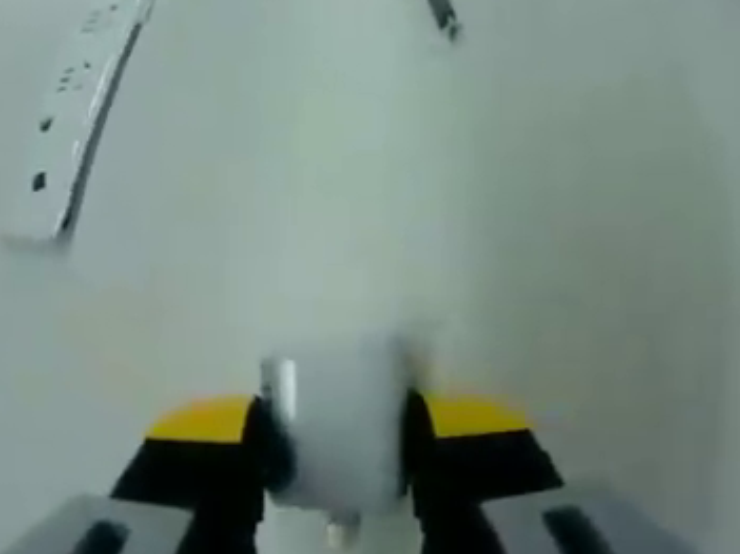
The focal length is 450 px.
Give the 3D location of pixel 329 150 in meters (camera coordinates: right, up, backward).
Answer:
(-0.014, 0.045, -0.155)

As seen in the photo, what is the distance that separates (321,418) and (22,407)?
16.1cm

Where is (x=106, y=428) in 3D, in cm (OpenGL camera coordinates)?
(-10.1, -6.6, -14.8)

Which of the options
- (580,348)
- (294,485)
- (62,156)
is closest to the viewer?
(294,485)

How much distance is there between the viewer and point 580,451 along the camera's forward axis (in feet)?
0.403

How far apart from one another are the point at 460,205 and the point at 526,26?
0.273 feet

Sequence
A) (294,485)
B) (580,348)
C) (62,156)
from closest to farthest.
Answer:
(294,485) → (580,348) → (62,156)

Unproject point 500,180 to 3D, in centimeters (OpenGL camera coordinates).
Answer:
(4.4, 3.1, -14.3)

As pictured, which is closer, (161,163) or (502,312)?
(502,312)

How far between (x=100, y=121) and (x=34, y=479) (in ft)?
0.591

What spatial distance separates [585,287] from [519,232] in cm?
2.9

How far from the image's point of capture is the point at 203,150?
0.164m

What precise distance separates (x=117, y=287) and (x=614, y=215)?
187 mm

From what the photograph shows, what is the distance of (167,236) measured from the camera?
0.159m

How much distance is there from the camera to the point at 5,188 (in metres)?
0.182

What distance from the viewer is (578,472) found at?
0.399ft

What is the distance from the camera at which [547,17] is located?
5.92 inches

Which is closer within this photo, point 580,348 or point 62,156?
point 580,348

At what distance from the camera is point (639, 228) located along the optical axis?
131 millimetres

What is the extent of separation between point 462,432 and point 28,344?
0.190m

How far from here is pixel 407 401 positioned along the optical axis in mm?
109

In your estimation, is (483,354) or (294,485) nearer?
(294,485)

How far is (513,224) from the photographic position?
0.140 metres
